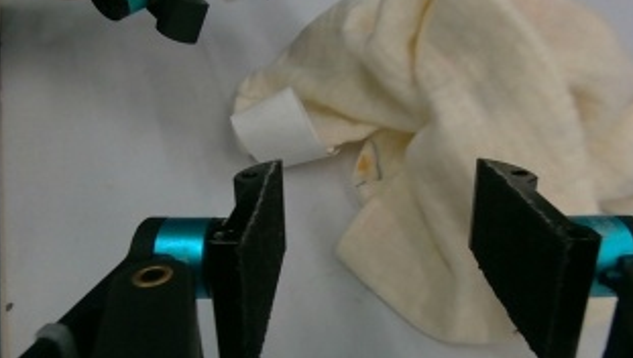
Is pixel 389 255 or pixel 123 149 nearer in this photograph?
pixel 389 255

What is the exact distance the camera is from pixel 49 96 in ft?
0.823

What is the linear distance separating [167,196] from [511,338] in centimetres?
15.1

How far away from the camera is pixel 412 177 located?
15.7 cm

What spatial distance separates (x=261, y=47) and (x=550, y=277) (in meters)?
0.231

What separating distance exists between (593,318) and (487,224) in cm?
9.2

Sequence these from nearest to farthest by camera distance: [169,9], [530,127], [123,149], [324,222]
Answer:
[530,127], [169,9], [324,222], [123,149]

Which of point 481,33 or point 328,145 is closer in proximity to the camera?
point 481,33

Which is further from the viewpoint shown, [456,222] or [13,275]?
[13,275]

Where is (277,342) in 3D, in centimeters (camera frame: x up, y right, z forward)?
(-5.8, -1.3, 15.6)

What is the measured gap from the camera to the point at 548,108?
135 mm

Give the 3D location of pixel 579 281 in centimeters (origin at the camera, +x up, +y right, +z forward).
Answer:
(-1.6, 4.1, 6.6)

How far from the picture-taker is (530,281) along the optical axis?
75 millimetres

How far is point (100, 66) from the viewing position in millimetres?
265

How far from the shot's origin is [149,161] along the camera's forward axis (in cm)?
21.4

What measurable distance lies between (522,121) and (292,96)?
0.094 metres

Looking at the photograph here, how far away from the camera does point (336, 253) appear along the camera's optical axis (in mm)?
176

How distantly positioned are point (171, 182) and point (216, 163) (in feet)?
0.071

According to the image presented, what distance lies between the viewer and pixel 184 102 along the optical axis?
0.240 metres

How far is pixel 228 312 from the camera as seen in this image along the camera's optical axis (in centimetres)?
7.3

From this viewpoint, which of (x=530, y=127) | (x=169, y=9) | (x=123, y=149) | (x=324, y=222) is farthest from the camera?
(x=123, y=149)

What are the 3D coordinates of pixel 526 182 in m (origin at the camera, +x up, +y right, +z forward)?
(-0.001, 0.041, 0.085)

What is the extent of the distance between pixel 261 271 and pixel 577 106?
12.7 centimetres
